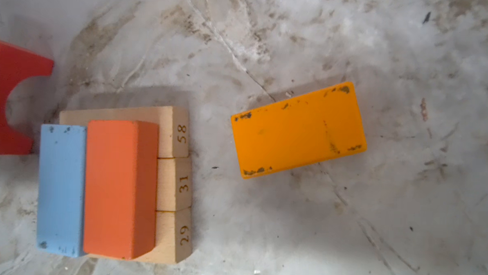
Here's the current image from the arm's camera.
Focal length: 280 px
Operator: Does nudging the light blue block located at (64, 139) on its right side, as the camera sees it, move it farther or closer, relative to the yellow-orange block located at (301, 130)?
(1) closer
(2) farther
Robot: (2)
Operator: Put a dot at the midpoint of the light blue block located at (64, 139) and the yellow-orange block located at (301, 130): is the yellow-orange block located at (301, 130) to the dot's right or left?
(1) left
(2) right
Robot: (2)
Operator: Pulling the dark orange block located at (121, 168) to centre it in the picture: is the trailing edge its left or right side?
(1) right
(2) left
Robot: (2)
